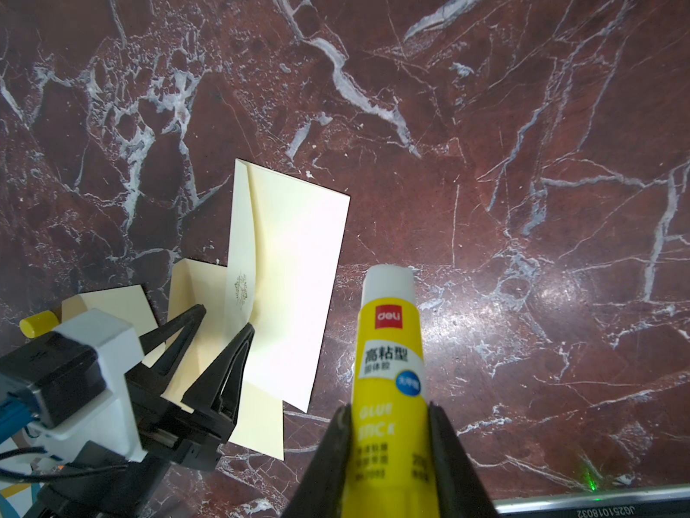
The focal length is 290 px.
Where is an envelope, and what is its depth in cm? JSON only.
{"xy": [289, 214], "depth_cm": 26.0}
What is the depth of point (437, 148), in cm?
21.5
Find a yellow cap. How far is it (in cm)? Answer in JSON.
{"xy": [42, 322], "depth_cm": 37.7}
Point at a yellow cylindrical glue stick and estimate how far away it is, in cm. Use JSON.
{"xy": [390, 473], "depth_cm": 6.8}
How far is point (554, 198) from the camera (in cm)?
20.5
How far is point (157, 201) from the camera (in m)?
0.294
